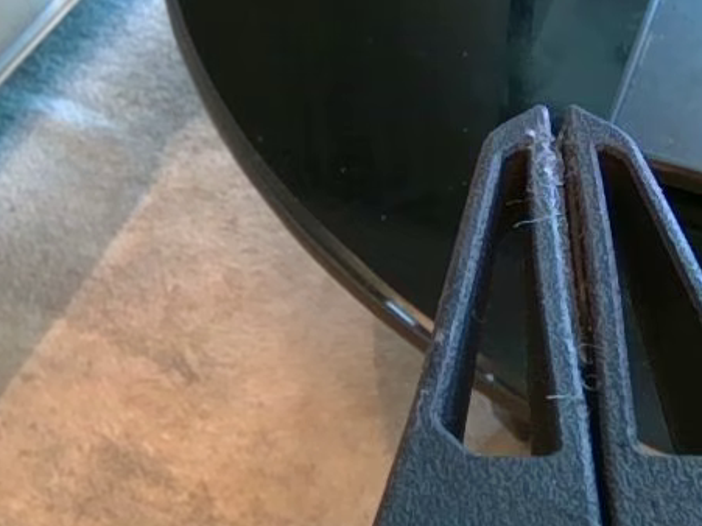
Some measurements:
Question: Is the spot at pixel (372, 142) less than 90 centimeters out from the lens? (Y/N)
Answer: Y

